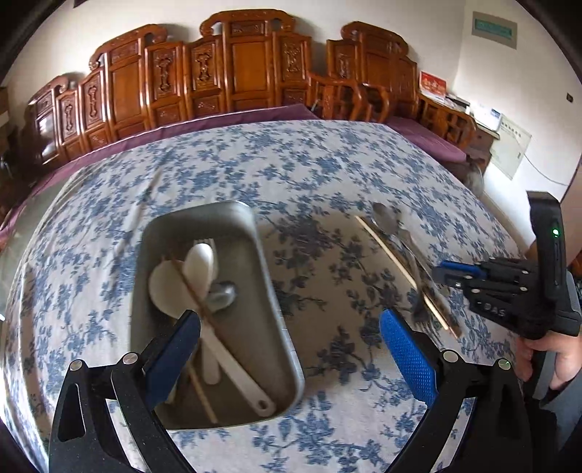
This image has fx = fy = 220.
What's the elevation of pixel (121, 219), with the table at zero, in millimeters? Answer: 0 mm
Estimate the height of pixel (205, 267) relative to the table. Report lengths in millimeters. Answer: 29 mm
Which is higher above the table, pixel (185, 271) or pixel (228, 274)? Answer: pixel (185, 271)
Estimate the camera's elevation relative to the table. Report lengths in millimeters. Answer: 199 mm
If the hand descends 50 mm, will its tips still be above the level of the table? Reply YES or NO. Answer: YES
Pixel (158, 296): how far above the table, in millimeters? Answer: 32 mm
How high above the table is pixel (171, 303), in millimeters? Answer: 25 mm
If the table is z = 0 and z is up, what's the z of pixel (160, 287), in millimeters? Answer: 32 mm
